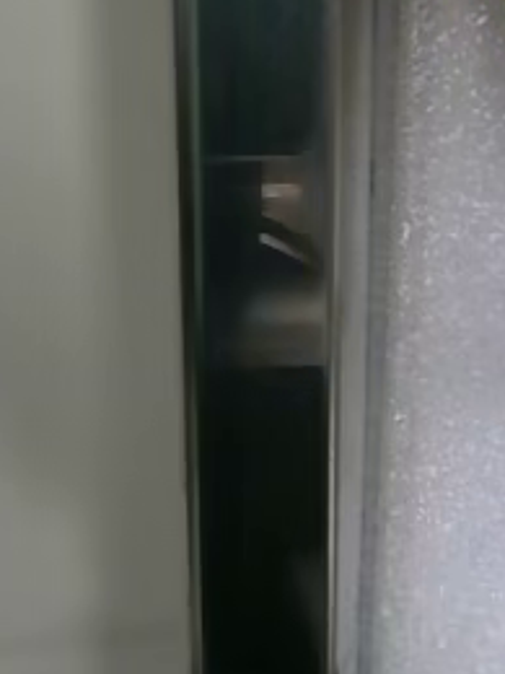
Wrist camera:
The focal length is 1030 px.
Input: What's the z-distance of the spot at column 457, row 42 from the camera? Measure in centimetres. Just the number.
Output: 10.8
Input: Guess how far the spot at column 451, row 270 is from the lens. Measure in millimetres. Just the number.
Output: 117
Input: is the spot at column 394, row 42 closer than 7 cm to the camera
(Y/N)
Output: N.
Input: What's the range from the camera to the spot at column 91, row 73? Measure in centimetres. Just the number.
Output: 10.8
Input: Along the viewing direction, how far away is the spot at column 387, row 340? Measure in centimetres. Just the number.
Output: 12.0
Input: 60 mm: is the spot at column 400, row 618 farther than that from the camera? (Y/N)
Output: Y.
